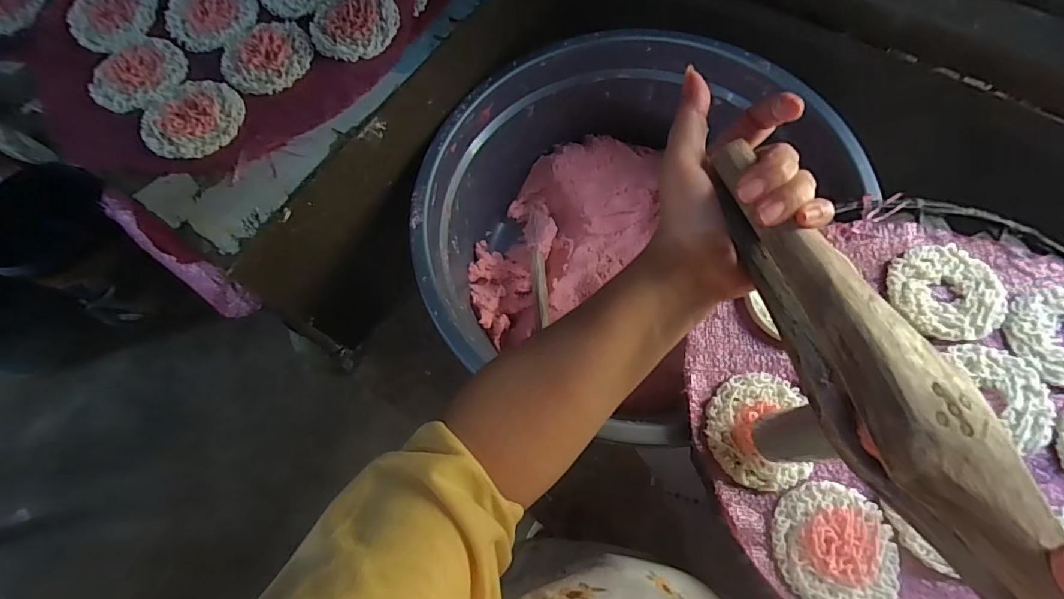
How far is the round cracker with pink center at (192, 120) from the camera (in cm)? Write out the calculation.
Edges: (141, 118), (245, 118)
Physical span ≈ 8.7 cm
Apparent span = 245 - 141 = 104 px
Focal length ≈ 470 px
Distance = focal length · physical span / apparent span = 470 · 8.7 / 104 = 39.3 cm
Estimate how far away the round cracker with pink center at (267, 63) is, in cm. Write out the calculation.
Edges: (221, 58), (313, 58)
Physical span ≈ 8.1 cm
Apparent span = 313 - 221 = 92 px
Distance = focal length · physical span / apparent span = 470 · 8.1 / 92 = 41.4 cm
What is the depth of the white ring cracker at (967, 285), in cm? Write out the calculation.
Edges: (886, 292), (1007, 292)
Physical span ≈ 9.5 cm
Apparent span = 1007 - 886 = 121 px
Distance = focal length · physical span / apparent span = 470 · 9.5 / 121 = 36.9 cm
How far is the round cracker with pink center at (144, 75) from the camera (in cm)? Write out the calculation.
Edges: (96, 102), (178, 47)
Physical span ≈ 8.8 cm
Apparent span = √((178 - 96)² + (102 - 47)²) = 99 px
Distance = focal length · physical span / apparent span = 470 · 8.8 / 99 = 41.8 cm
